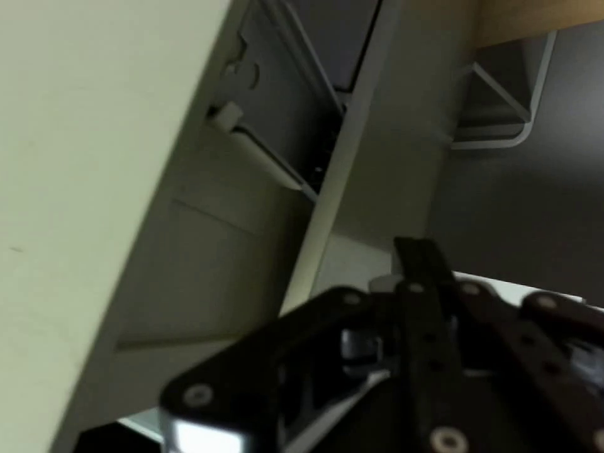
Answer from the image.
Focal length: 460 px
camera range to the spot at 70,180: 6.2 inches
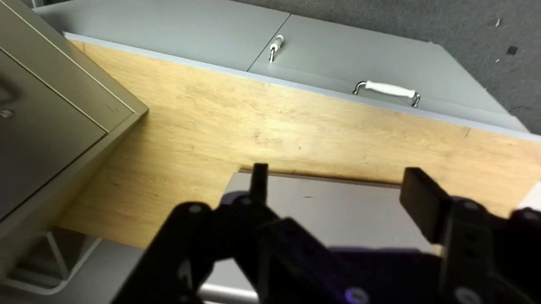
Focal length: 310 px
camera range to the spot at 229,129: 23.0 inches
